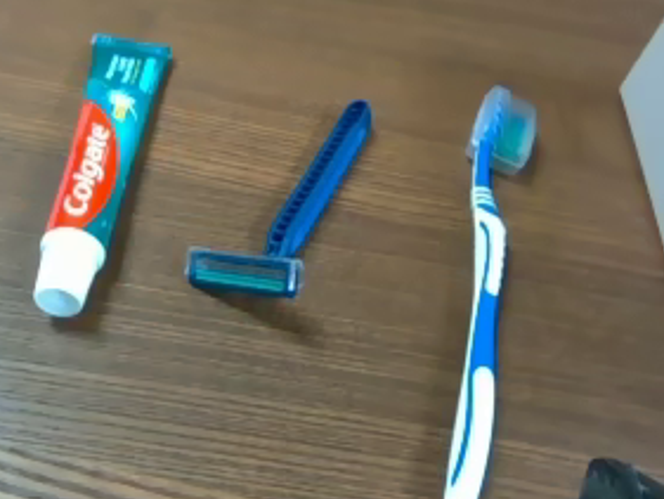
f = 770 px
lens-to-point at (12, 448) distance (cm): 21.5
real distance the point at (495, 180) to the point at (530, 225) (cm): 2.5
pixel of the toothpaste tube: (95, 171)
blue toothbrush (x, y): (483, 306)
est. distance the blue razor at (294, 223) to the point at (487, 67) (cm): 15.0
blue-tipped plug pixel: not in this picture
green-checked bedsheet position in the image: not in view
